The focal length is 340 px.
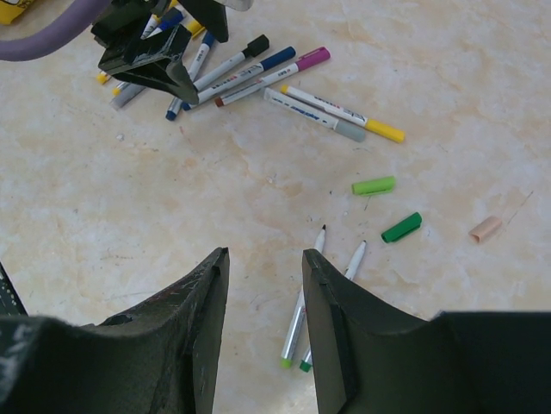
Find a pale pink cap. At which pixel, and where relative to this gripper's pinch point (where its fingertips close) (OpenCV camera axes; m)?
(486, 228), offset (0.208, -0.003, 0.174)

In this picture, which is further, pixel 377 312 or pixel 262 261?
pixel 262 261

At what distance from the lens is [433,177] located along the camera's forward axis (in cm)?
34.6

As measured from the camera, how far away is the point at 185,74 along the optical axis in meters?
0.27

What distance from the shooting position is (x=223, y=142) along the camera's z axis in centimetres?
36.1

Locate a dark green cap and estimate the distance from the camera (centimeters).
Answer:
(402,226), 32.4 centimeters

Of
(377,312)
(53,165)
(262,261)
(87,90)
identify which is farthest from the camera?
(87,90)

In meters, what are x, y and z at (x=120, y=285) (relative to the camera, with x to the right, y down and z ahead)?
(-0.149, 0.073, 0.323)

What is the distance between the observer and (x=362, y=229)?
0.33 metres

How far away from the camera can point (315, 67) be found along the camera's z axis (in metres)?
0.38

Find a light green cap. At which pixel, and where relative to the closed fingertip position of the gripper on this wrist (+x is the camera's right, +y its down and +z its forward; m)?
[374, 185], offset (0.103, -0.045, 0.186)

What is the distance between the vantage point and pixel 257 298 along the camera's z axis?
1.039 ft

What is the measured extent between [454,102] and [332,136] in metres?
0.14

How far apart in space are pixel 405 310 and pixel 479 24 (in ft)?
1.14

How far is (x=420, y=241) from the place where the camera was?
1.076 ft

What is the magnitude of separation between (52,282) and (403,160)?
372 mm

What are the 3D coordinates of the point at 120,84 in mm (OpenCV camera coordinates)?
(-173, -139, 372)

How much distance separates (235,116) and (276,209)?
4.50 inches

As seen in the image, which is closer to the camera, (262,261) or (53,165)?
(262,261)

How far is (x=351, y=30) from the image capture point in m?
0.40
